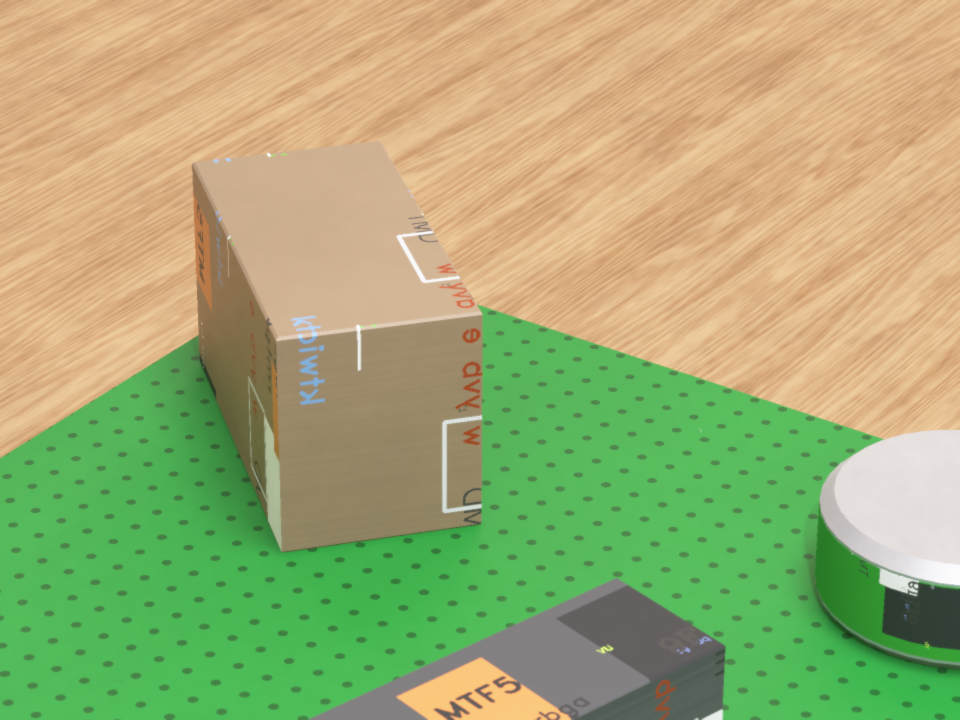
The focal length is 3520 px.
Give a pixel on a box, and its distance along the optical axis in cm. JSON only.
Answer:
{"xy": [338, 345], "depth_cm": 103.3}

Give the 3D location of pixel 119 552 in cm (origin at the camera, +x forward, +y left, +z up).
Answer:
(106.3, 10.9, -5.8)

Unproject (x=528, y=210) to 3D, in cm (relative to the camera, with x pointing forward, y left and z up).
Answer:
(268.1, -3.7, 11.4)

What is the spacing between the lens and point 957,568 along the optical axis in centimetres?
99.3

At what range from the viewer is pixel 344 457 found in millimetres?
1052

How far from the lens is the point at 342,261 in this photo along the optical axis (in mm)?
1070

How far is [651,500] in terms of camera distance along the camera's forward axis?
42.95 inches

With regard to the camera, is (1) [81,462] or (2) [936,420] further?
(2) [936,420]

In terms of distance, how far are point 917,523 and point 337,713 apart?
194 millimetres

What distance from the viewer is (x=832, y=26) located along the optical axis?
117.70 inches

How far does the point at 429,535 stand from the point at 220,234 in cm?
11.6

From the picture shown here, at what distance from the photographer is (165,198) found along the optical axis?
2.696m

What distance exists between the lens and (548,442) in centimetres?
112.2

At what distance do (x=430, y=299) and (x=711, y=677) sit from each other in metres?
0.163

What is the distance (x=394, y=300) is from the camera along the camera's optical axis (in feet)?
3.437

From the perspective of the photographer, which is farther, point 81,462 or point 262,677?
point 81,462

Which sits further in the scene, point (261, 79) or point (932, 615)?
point (261, 79)

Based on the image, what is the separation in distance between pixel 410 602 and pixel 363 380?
67 millimetres
